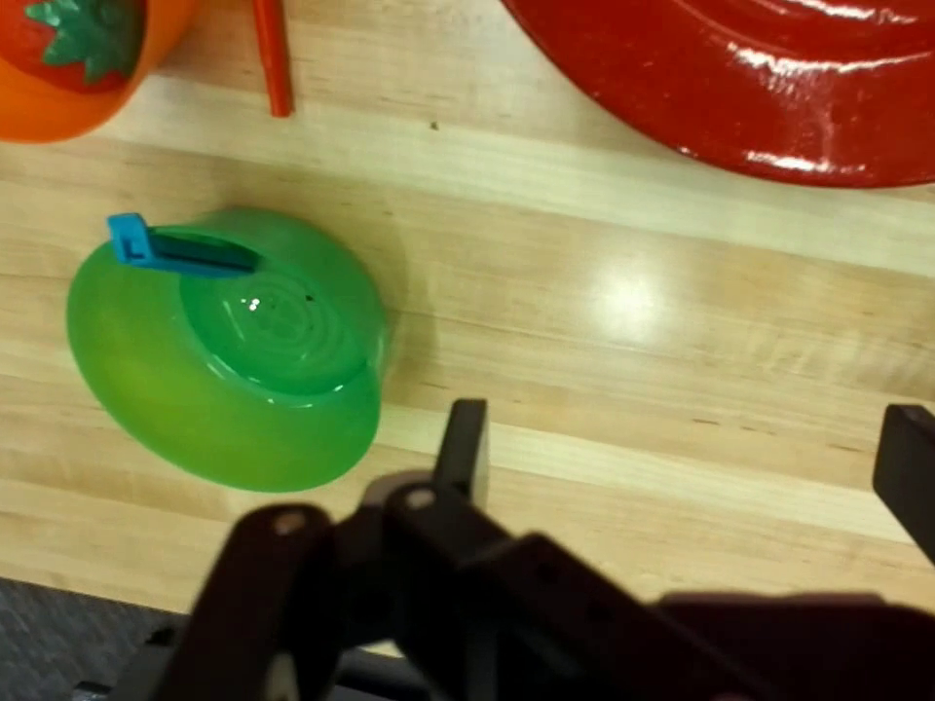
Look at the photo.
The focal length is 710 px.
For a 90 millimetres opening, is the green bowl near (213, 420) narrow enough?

no

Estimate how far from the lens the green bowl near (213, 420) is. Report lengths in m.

approx. 0.315 metres

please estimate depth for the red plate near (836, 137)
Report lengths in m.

approx. 0.217 metres

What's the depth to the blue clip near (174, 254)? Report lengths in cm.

approx. 24.5 centimetres

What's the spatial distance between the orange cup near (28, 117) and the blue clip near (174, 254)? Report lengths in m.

approx. 0.065 metres

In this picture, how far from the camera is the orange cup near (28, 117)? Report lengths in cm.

approx. 24.0 centimetres

